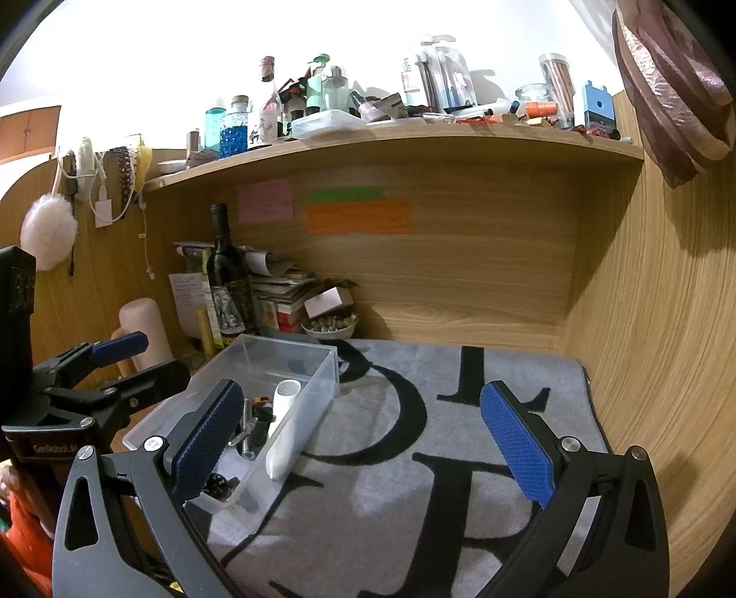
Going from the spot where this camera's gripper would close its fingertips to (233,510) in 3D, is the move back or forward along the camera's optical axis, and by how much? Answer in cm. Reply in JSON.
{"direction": "forward", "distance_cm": 4.0}

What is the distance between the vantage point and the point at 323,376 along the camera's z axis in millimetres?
357

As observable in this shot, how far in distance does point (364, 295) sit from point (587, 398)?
451mm

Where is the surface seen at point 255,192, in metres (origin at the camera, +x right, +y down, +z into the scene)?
(-0.233, -0.252, 0.564)

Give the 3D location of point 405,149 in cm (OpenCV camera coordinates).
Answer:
(5.6, -19.8, 31.7)

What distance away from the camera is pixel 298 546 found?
0.602ft

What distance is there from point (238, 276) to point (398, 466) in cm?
37.3

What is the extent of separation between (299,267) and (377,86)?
0.410 meters

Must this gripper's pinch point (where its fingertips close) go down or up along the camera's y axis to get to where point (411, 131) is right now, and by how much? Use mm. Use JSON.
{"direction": "up", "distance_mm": 215}

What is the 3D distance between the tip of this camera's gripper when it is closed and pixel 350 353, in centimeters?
37.3

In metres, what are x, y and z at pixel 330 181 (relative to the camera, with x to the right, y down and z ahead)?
(-0.057, -0.240, 0.509)

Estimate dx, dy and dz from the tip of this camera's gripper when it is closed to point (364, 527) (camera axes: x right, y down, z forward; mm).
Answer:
(2, 170, 76)

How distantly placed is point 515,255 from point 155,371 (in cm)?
52.5

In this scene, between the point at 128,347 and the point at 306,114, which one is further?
the point at 306,114

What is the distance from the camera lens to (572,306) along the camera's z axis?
41.8 cm

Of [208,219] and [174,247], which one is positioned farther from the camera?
[208,219]

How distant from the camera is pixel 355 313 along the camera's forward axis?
1.814ft

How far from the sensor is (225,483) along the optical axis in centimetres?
23.4

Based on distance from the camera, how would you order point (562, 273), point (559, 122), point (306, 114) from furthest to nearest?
point (562, 273) → point (306, 114) → point (559, 122)

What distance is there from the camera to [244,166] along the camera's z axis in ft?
1.110

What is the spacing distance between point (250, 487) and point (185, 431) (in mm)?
171

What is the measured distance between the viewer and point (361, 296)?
57.7cm

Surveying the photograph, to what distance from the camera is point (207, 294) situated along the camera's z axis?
484 mm

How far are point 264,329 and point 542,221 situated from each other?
55.3cm

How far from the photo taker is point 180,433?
0.070 metres

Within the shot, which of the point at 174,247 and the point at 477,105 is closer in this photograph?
the point at 477,105

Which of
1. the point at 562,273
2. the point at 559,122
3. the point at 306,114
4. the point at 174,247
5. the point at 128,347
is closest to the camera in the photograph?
the point at 128,347
